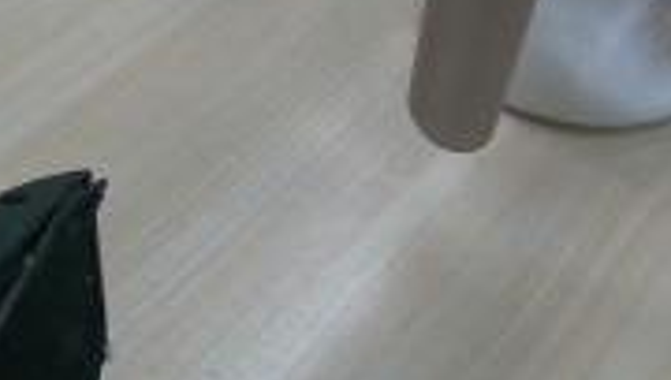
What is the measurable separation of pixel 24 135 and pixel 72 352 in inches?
4.00

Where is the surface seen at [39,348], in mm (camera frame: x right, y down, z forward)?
(-30, 16, 82)

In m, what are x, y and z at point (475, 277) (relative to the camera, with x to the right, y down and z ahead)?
(0.028, 0.017, 0.162)

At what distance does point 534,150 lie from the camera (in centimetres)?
18.1

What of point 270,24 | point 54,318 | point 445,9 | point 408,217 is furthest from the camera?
point 270,24

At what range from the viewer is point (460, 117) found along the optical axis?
5.62 inches

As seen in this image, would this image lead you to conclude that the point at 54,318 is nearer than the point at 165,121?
Yes

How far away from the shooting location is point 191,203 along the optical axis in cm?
17.0

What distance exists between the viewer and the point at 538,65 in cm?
17.1

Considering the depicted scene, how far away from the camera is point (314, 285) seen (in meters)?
0.160

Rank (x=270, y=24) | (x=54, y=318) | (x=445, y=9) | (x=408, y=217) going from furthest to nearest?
1. (x=270, y=24)
2. (x=408, y=217)
3. (x=445, y=9)
4. (x=54, y=318)

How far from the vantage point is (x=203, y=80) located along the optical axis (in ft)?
0.626

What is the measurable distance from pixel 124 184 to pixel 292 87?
45 mm

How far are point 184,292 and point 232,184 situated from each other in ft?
0.089

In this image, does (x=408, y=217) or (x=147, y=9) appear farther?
(x=147, y=9)

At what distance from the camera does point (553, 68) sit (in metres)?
0.171

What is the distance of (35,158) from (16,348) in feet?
0.353

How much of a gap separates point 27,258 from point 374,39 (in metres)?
0.133

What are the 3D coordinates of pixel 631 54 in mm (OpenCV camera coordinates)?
(61, -28, 166)

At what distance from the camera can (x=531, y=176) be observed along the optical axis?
6.98 inches

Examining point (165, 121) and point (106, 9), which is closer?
point (165, 121)

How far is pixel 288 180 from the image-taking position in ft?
0.572
